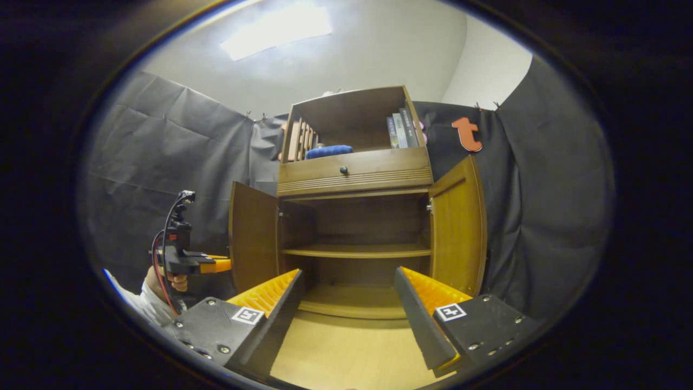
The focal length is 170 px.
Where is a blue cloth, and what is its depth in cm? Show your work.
Position in the image: (327, 152)
Edges: (305, 154), (352, 147)
Apparent size = √((352 - 305)² + (154 - 147)²) = 48 px
True size ≈ 20.0 cm
Depth = focal length × true size / apparent size = 170 × 20.0 / 48 = 70.8 cm
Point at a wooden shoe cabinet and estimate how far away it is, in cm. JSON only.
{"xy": [354, 173], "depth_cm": 61.0}
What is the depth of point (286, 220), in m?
0.720
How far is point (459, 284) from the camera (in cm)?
26.6
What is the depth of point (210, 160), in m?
0.742
